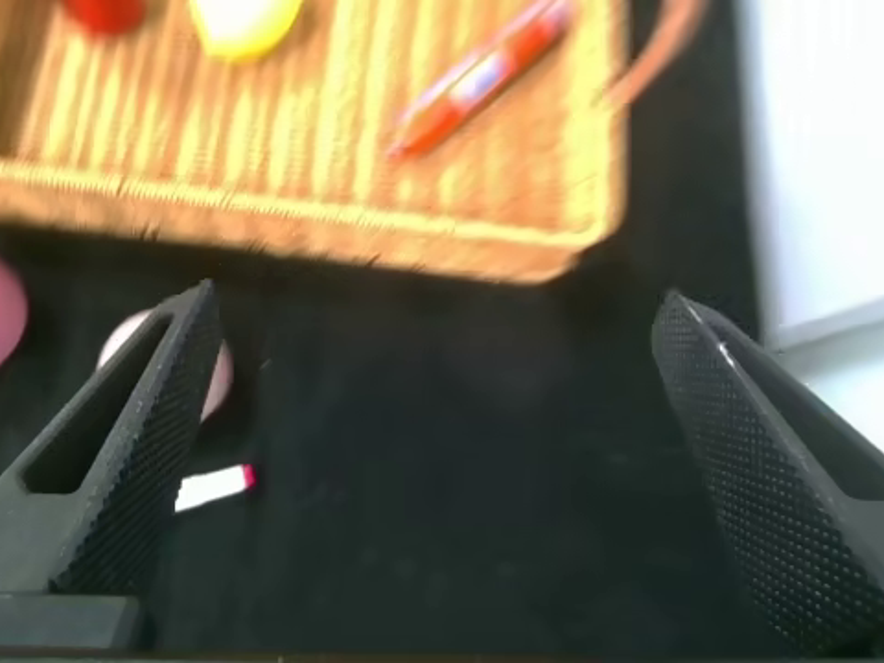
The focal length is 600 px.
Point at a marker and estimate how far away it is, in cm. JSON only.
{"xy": [488, 70], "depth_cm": 38.7}
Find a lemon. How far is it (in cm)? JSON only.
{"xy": [242, 26], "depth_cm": 36.6}
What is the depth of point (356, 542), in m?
0.344
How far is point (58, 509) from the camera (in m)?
0.075
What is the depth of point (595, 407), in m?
0.373
